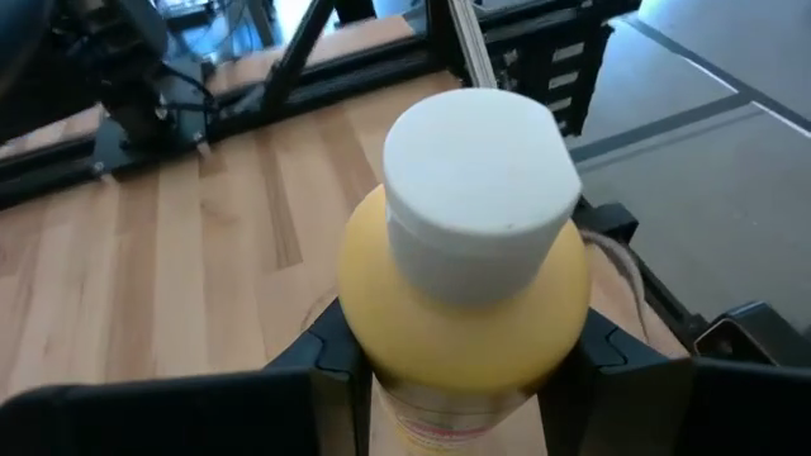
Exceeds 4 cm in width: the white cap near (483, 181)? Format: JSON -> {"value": false}
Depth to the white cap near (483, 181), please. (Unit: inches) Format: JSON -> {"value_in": 2.1}
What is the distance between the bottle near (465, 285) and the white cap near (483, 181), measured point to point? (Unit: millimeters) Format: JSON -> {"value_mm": 15}
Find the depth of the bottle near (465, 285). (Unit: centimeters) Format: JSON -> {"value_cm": 5.9}
